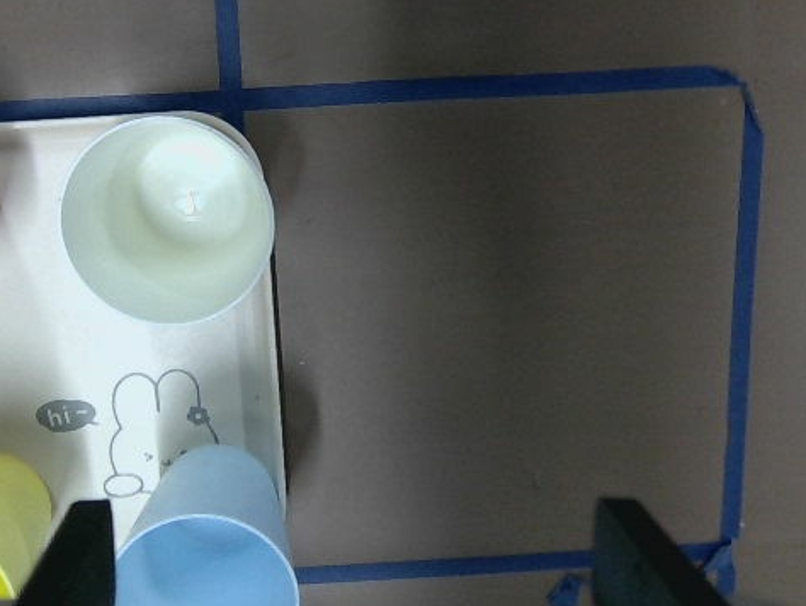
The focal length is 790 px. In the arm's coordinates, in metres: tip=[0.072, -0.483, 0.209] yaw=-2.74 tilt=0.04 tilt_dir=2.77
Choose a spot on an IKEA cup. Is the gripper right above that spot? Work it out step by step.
IKEA cup: pixel (165, 203)
Going straight down, the gripper lands at: (317, 288)
Gap right in the picture ~ -0.069 m
Gap up in the picture ~ 0.043 m
Picture right, in the arm's axes = (cos(yaw), sin(yaw)) = (cos(-2.74), sin(-2.74)) = (-0.920, -0.391)
Picture up, in the arm's axes = (-sin(yaw), cos(yaw)) = (0.391, -0.920)
Move = gap right * picture right + gap up * picture up = -0.069 * (-0.920, -0.391) + 0.043 * (0.391, -0.920) = (0.080, -0.013) m
New position = tip + move = (0.072, -0.483) + (0.080, -0.013) = (0.152, -0.496) m
Distance to move = sqrt(0.080**2 + (-0.013)**2) = 0.081 m
Lined up (within 0.02 m)? 0.081 >= 0.02, so no
